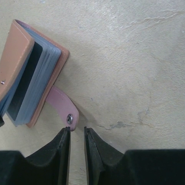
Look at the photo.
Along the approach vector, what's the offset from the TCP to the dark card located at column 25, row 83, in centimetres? 3.3 centimetres
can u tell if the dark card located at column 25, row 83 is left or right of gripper Left
